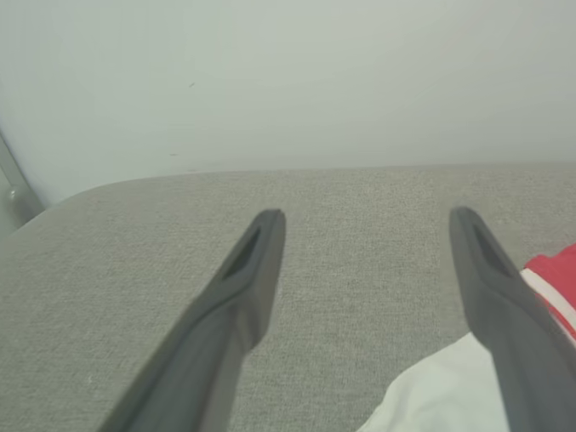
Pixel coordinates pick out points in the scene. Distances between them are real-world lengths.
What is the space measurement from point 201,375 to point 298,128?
1.925 feet

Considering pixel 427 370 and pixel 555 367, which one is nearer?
pixel 555 367

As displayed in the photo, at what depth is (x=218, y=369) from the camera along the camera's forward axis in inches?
2.89

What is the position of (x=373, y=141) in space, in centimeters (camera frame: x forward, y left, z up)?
(61.4, -12.7, 11.4)

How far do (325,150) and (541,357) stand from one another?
23.57 inches

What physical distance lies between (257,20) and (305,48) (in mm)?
72

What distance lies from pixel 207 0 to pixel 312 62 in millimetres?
156

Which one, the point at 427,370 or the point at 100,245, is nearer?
the point at 427,370

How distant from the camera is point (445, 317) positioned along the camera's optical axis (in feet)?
0.77

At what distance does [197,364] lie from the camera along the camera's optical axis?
72mm

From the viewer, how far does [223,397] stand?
75mm

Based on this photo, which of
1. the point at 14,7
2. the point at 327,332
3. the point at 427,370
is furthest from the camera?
the point at 14,7

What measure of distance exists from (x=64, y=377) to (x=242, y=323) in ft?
0.74

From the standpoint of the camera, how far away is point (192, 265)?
32.7cm

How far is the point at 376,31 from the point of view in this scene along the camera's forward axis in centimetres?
52.5

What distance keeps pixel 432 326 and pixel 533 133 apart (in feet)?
1.49

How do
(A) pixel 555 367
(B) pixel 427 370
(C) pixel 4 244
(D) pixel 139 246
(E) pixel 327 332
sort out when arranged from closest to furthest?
(A) pixel 555 367 < (B) pixel 427 370 < (E) pixel 327 332 < (D) pixel 139 246 < (C) pixel 4 244

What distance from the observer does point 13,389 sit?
0.874 feet

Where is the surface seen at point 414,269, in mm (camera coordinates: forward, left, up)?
(273, -85, -36)

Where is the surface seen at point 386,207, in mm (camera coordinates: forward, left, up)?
(349, -84, 8)

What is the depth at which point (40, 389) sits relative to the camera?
0.26 m

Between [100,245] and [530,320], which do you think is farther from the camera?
[100,245]

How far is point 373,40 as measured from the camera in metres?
0.53
